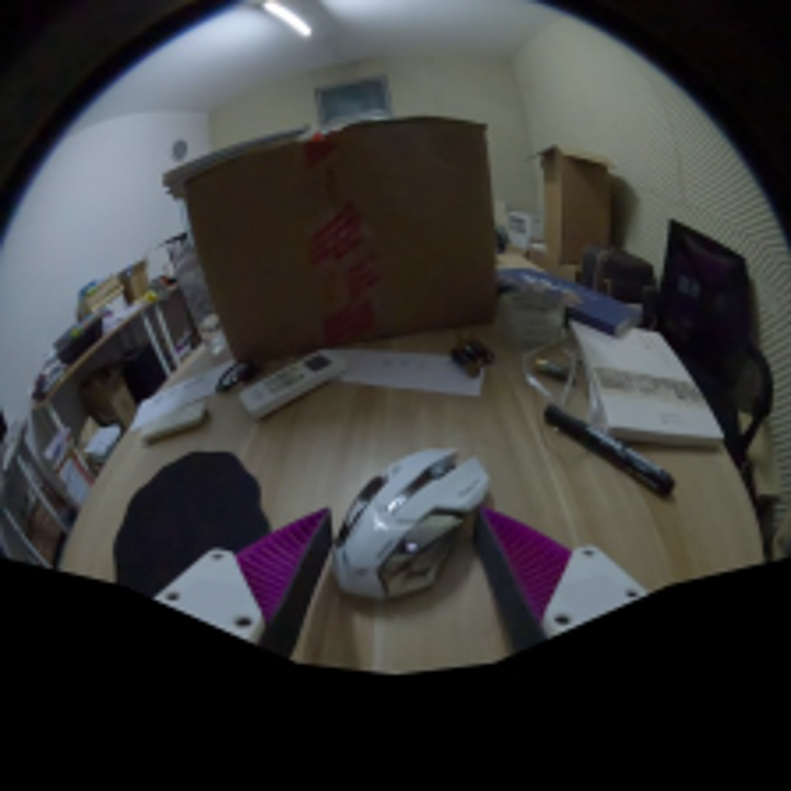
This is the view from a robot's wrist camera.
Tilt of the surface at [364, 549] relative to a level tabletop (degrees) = 25
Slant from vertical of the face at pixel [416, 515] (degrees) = 76
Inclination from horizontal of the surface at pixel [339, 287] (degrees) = 87
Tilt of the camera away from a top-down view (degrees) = 54
